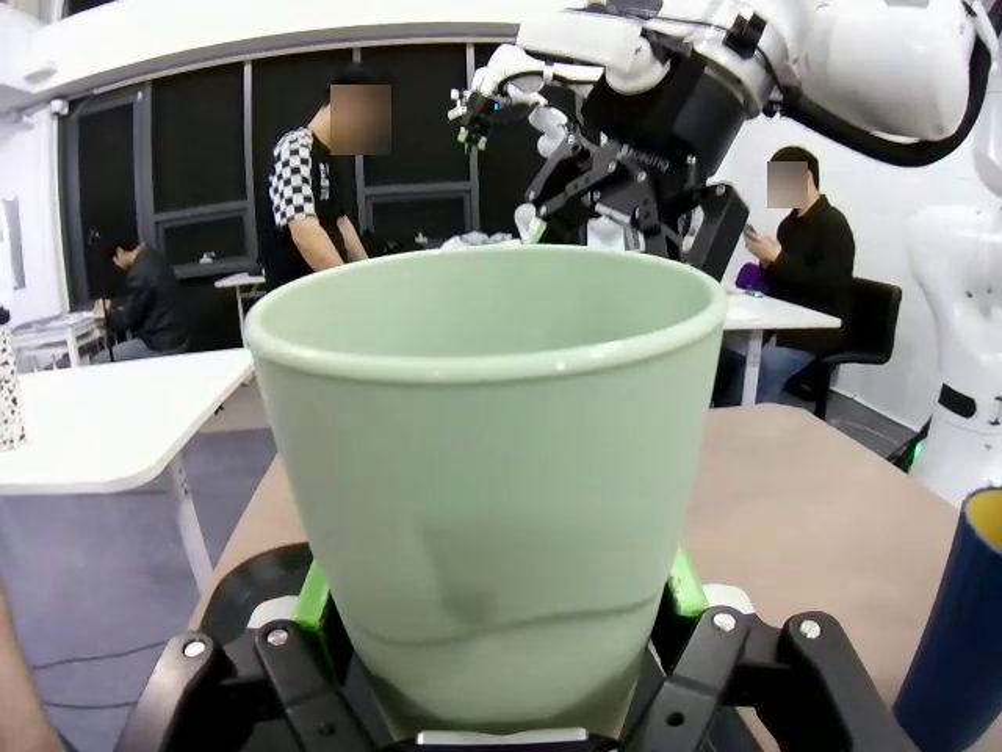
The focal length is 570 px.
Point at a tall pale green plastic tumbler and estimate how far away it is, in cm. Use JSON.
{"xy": [489, 411], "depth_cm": 6.5}
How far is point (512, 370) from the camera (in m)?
0.064
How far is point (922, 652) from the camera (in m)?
0.185
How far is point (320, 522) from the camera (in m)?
0.083
